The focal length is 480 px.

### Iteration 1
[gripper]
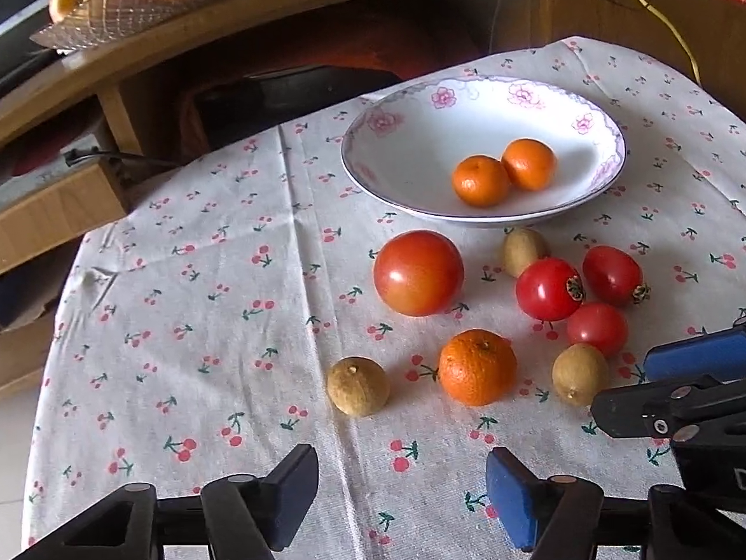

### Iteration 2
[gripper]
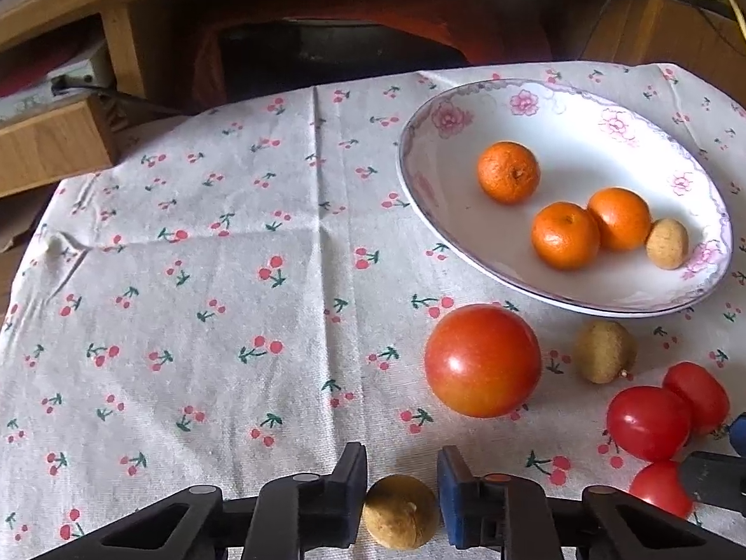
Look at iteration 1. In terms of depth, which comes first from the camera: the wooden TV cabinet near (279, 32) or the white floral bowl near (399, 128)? the white floral bowl
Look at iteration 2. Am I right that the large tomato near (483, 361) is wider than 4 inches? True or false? false

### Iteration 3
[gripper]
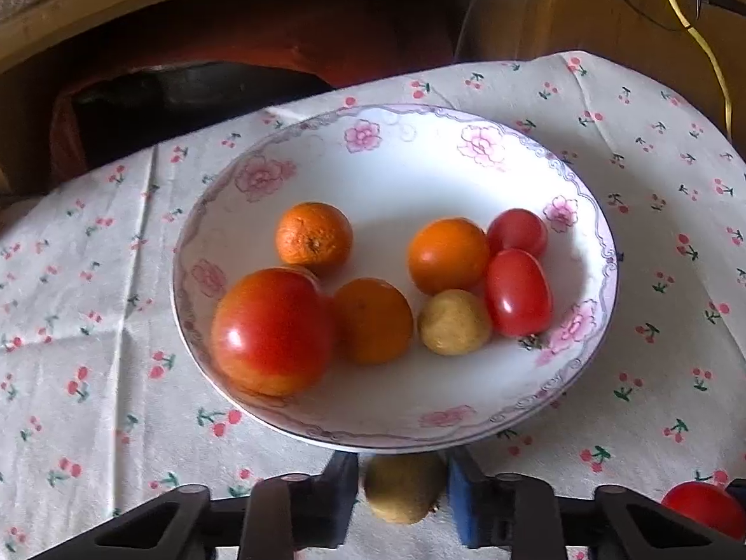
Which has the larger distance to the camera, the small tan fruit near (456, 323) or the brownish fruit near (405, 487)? the small tan fruit
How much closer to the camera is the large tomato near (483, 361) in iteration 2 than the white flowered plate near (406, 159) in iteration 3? 3 inches
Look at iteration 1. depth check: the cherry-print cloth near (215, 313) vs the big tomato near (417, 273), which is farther the cherry-print cloth
